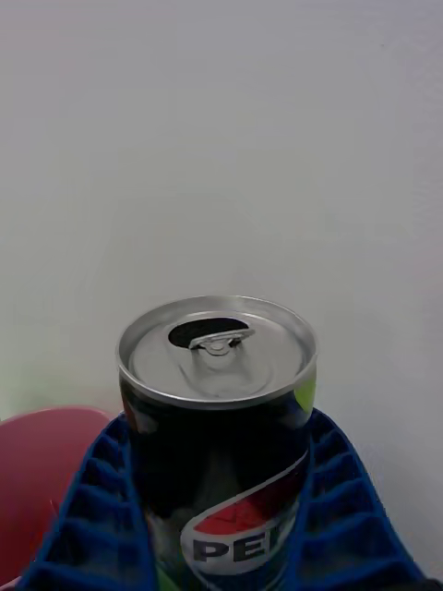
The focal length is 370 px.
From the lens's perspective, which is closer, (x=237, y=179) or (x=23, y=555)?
(x=237, y=179)

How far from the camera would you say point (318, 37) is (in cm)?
22.5

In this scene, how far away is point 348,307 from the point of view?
257 millimetres

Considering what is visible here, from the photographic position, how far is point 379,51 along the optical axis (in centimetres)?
21.7

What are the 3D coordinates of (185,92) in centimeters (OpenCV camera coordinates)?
(-2.2, -14.2, 24.9)

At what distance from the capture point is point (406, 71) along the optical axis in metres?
0.212

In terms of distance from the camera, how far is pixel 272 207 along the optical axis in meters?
0.254

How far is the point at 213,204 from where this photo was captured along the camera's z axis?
0.267 metres

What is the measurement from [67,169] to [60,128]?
3.1 centimetres

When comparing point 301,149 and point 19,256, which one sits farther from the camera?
point 19,256

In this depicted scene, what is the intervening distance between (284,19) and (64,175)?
201 millimetres

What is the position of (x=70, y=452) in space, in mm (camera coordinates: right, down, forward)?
(-141, 147, 344)

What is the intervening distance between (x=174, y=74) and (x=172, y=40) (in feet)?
0.077

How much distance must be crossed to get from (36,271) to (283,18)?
0.300m

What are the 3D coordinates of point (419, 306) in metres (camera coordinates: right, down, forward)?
(0.134, 0.005, 0.239)

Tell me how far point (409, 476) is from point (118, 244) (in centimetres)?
29.5

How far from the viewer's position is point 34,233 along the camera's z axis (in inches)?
13.44

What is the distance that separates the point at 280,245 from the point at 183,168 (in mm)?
91

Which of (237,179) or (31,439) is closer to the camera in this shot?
(237,179)

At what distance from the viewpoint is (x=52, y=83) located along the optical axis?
28.2 cm

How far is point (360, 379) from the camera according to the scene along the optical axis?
0.882ft
